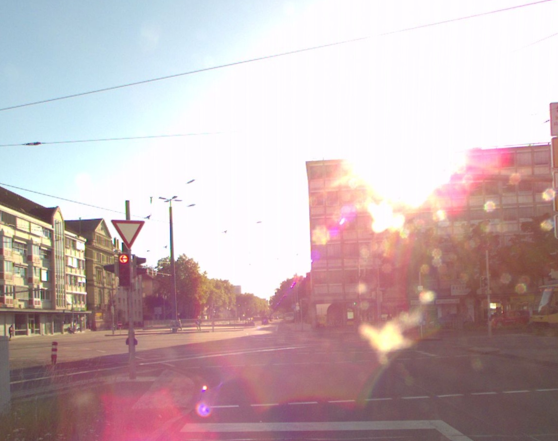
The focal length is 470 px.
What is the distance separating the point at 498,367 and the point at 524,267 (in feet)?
137

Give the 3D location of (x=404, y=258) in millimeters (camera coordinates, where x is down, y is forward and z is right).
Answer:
(3913, 48907, 12979)

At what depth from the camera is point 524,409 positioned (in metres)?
6.95

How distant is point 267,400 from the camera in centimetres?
794

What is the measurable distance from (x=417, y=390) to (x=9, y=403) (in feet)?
23.3

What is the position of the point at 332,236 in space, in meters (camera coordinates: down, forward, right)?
(1.97, 55.98, 6.34)

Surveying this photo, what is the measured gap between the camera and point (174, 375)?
11879 millimetres

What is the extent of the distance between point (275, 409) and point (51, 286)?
234 ft

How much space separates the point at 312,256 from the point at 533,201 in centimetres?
2527

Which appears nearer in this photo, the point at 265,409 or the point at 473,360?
the point at 265,409

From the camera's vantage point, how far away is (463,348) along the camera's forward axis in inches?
718

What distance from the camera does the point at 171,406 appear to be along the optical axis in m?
6.89

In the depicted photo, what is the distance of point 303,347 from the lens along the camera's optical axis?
2137cm

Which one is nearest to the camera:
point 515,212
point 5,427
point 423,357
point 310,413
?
point 5,427

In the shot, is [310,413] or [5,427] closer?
[5,427]

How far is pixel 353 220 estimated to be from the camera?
2206 inches

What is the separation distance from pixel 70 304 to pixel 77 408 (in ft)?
256

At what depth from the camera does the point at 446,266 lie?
53996mm

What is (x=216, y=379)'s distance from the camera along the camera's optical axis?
1093cm

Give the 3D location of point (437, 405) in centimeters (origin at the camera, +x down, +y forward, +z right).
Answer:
(299, 739, 263)

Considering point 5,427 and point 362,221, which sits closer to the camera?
point 5,427

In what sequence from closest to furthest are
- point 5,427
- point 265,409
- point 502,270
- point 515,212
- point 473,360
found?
point 5,427, point 265,409, point 473,360, point 502,270, point 515,212

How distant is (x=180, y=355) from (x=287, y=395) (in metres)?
11.4
